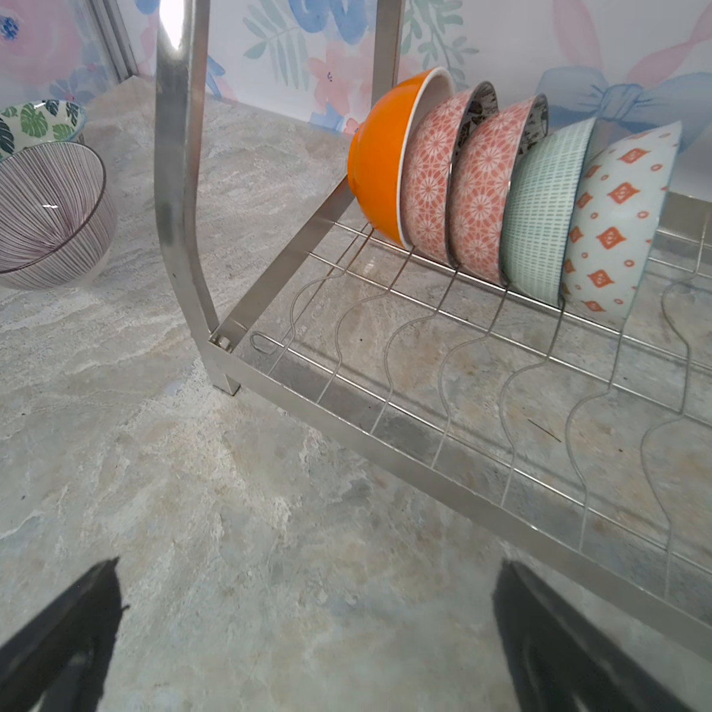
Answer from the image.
The left/right gap between the gripper fingers and the dish rack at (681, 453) measures 10 in to the right.
From the current fingertip position, the orange bowl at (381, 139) is reached by moving 2 in to the right, 3 in up and 10 in forward.
Seen from the camera, the dish rack lies at a depth of 10 in.
